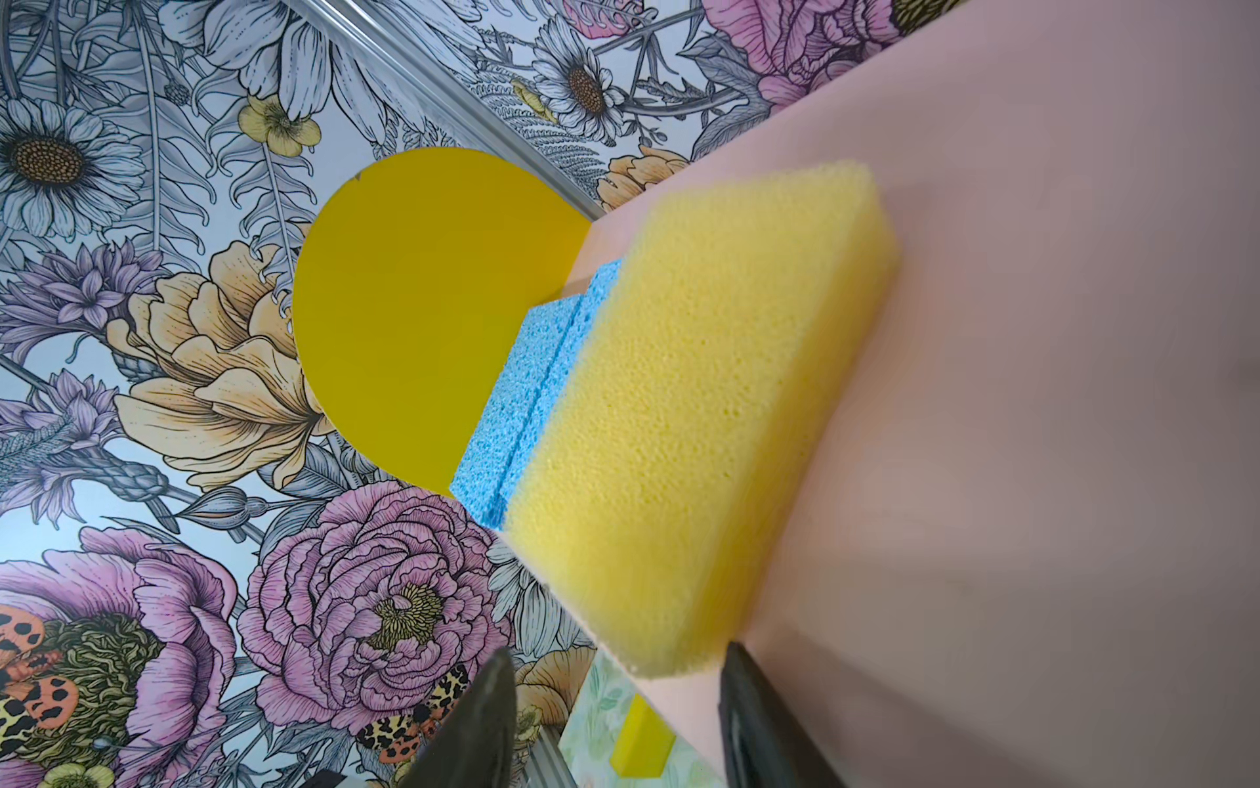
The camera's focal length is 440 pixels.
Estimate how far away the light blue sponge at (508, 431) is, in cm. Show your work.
Physical span ≈ 11.9 cm
Edges: (470, 513), (571, 297)
Span in the image = √((571 − 470)² + (513 − 297)²) = 238 px
Depth = focal length × physical span ÷ span in the image = 440 × 11.9 ÷ 238 = 22.0 cm
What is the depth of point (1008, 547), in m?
0.07
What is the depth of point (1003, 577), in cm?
7.1
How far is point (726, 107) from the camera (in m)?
0.40
